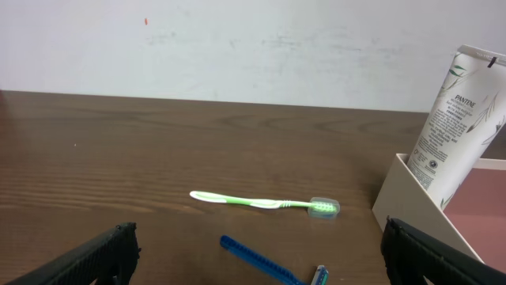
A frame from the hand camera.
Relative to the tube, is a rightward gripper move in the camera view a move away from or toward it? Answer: Toward.
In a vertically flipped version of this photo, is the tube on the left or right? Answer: Right.
